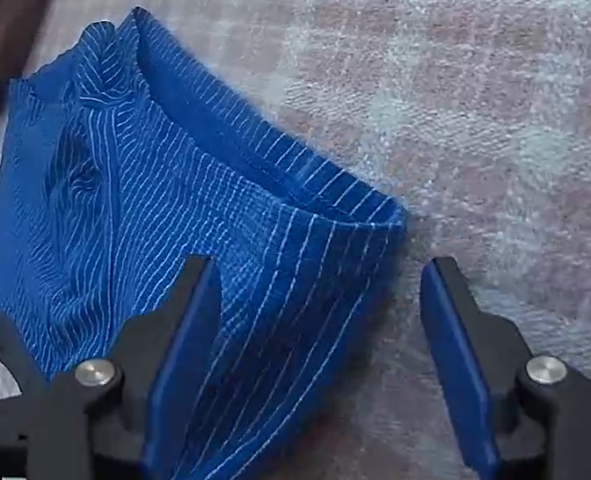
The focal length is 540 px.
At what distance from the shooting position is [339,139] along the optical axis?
6.24 inches

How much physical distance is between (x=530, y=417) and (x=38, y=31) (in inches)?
19.99

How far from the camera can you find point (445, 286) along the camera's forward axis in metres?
0.105

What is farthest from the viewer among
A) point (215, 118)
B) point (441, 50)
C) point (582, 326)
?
point (215, 118)

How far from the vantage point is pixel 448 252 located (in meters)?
0.129

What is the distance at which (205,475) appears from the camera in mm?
145

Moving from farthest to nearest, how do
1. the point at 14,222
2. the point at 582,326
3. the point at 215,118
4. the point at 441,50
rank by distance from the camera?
the point at 14,222, the point at 215,118, the point at 441,50, the point at 582,326

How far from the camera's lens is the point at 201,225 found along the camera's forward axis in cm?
18.8

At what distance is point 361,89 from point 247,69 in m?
0.058

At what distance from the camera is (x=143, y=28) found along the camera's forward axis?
24.9 cm

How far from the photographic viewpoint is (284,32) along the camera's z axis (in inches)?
7.18

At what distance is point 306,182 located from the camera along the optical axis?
6.30 inches

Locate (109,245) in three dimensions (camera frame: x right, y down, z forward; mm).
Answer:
(-82, 5, 232)

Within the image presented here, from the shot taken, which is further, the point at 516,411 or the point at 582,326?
the point at 582,326

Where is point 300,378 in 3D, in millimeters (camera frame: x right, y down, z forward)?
(1, 37, 142)

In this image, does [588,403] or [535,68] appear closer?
[588,403]

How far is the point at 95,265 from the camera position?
252 mm

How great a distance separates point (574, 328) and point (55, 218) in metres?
0.267

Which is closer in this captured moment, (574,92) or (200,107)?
(574,92)

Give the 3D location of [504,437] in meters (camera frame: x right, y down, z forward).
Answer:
(0.030, 0.031, 0.074)

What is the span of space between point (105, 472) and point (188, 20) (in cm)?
21.2

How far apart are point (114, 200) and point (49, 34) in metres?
0.269

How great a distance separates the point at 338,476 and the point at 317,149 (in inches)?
3.88
